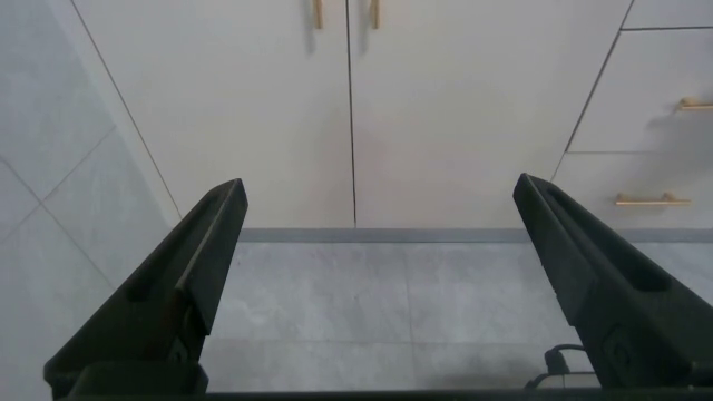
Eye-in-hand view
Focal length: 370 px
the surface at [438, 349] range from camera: 78.0 cm
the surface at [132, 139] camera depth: 69.6 cm
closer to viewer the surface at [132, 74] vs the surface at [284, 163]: the surface at [132, 74]
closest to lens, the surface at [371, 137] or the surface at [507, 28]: the surface at [507, 28]
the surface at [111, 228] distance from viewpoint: 67.1 cm
